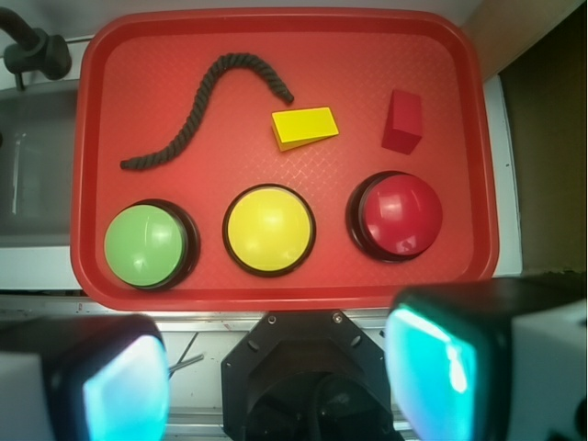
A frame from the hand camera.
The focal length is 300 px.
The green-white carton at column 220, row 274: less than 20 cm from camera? I'd need a view that shows the green-white carton, and this one doesn't.
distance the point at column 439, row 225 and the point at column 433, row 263 About 4.8 cm
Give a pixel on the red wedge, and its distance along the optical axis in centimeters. column 403, row 121, 28.3 cm
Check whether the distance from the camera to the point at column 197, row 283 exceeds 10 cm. Yes
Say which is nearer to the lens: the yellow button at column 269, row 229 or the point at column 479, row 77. The yellow button at column 269, row 229
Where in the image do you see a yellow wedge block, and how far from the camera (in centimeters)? column 305, row 127, 28.6 cm
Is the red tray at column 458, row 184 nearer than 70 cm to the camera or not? Yes
